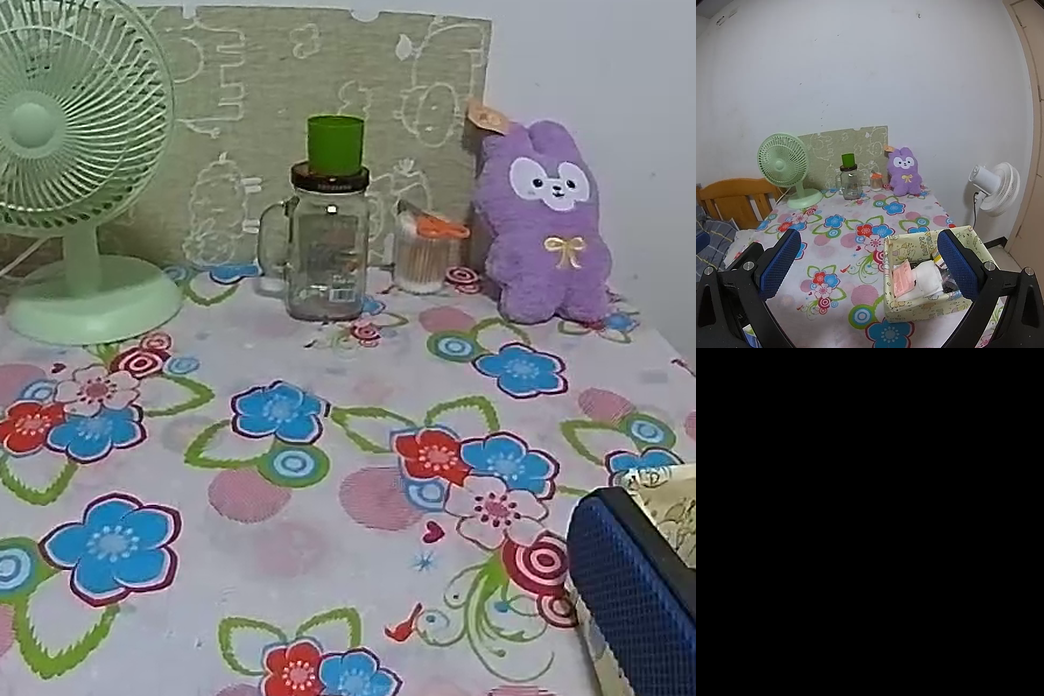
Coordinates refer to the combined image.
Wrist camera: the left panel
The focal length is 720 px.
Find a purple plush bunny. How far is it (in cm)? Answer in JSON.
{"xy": [545, 226], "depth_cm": 67.0}
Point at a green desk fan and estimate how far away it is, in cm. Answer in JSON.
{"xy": [57, 162], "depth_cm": 52.7}
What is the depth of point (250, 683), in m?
0.315
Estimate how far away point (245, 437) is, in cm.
50.9
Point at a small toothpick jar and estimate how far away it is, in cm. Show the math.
Location: (424, 256)
Endpoints: (393, 244), (465, 253)
Apparent size = √((465 − 393)² + (253 − 244)²) = 73 px
Real size ≈ 7.7 cm
Distance = focal length × real size ÷ apparent size = 720 × 7.7 ÷ 73 = 75.9 cm
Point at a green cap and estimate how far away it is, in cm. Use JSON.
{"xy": [335, 143], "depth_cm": 62.9}
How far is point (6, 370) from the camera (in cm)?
58.4
